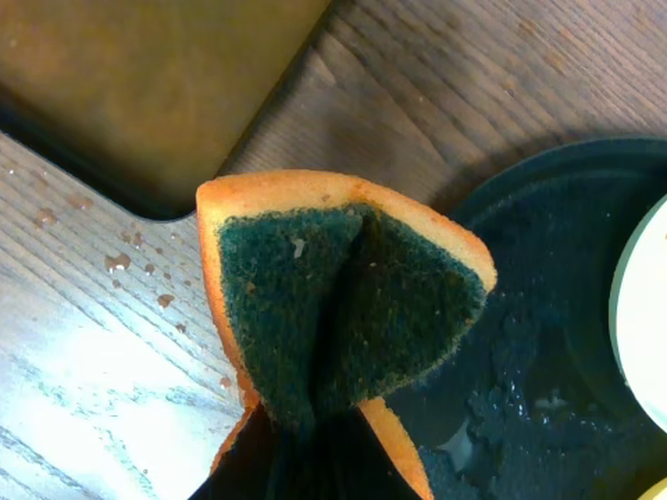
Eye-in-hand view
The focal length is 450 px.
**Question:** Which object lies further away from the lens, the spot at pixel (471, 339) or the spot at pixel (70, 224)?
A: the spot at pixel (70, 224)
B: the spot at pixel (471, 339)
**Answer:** B

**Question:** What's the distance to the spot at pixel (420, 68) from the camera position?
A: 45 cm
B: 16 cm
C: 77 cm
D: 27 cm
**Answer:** D

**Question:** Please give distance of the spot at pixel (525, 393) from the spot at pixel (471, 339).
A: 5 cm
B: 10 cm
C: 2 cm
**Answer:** A

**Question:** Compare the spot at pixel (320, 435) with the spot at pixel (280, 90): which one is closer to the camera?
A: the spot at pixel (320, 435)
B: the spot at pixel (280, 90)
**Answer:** A

